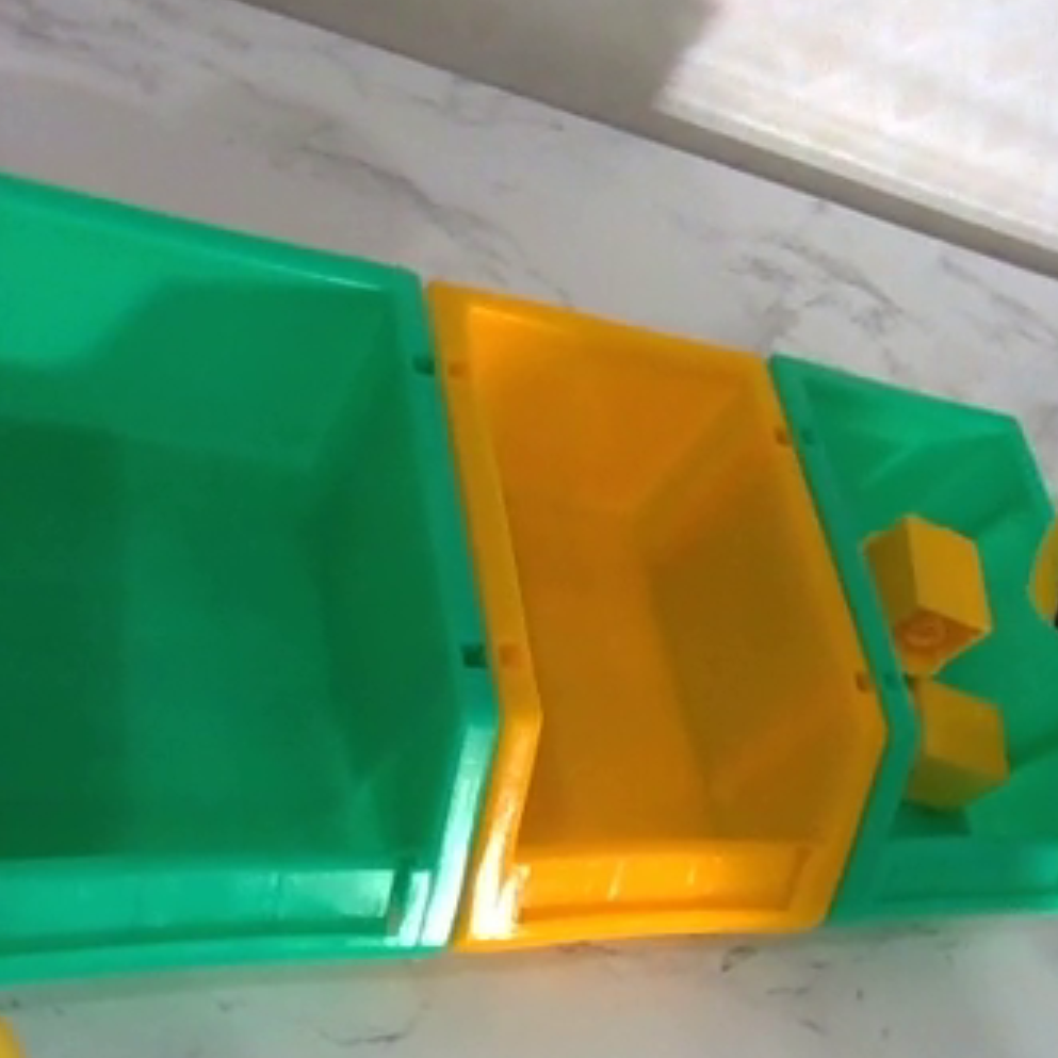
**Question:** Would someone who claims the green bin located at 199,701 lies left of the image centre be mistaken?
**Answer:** no

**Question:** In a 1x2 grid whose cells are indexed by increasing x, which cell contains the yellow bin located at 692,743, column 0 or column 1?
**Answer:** column 1

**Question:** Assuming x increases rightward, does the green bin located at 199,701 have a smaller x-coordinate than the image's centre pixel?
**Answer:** yes

